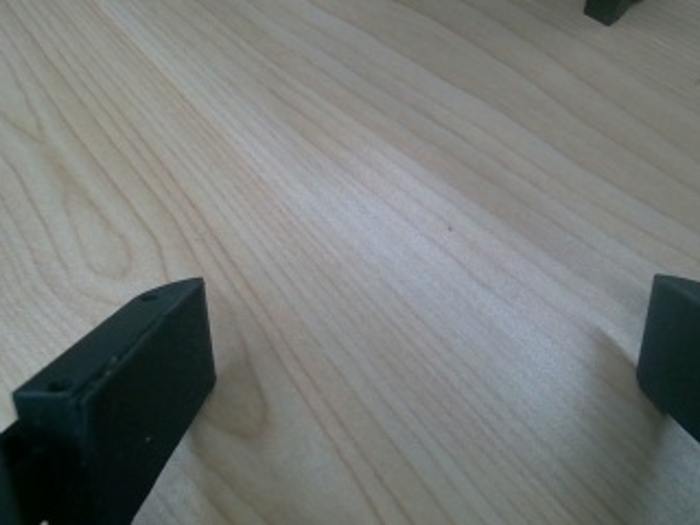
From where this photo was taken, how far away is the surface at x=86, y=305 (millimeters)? 104 millimeters
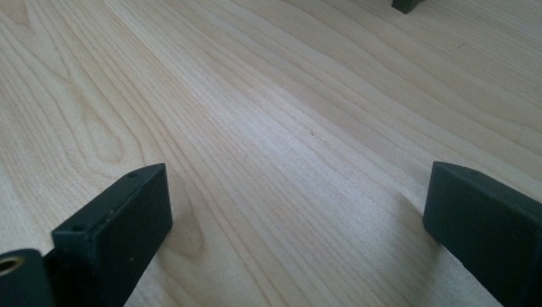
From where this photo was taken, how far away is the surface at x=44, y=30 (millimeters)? 138 millimeters
